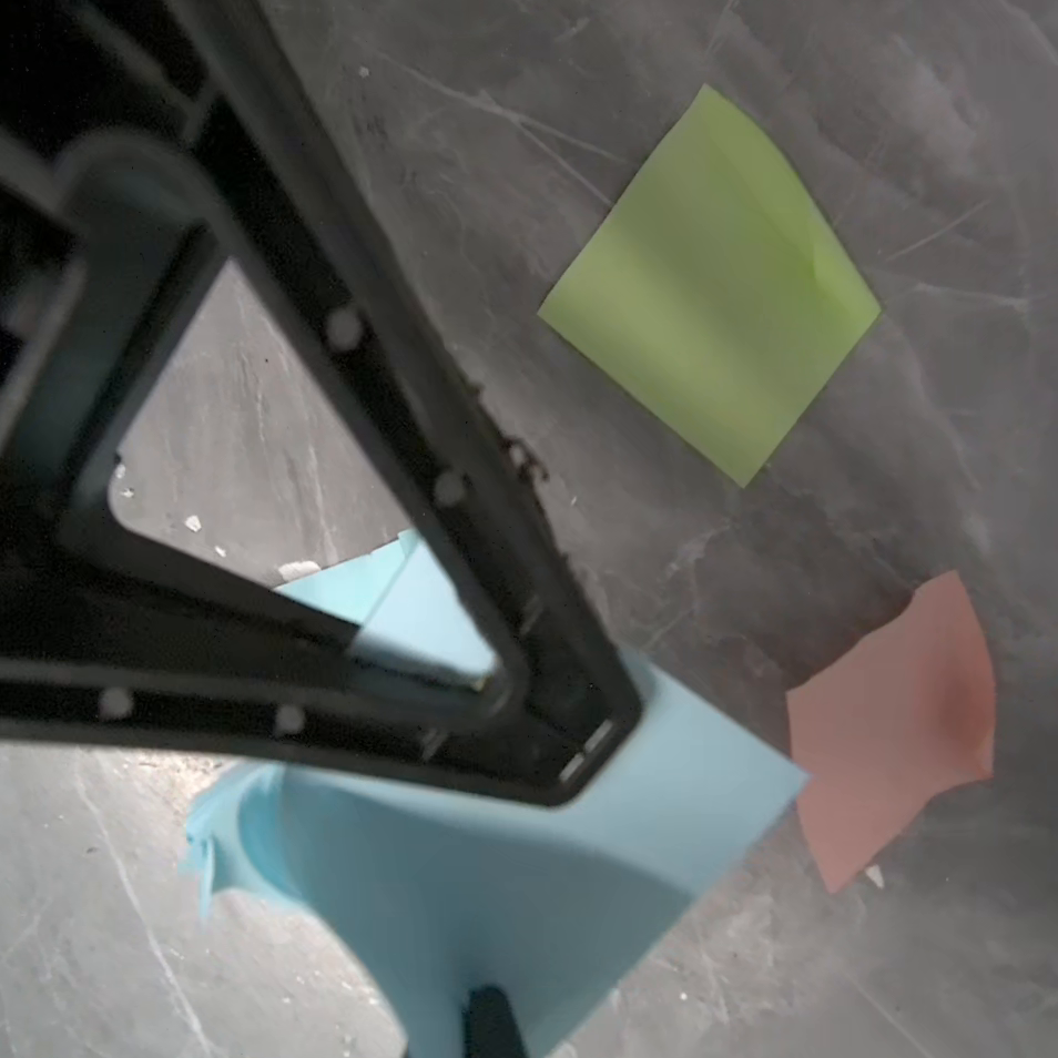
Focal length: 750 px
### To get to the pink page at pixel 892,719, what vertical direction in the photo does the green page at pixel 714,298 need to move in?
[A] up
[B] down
[B]

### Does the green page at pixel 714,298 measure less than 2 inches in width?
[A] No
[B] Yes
[A]

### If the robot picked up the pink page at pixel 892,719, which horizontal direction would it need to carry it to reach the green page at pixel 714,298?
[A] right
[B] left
[B]

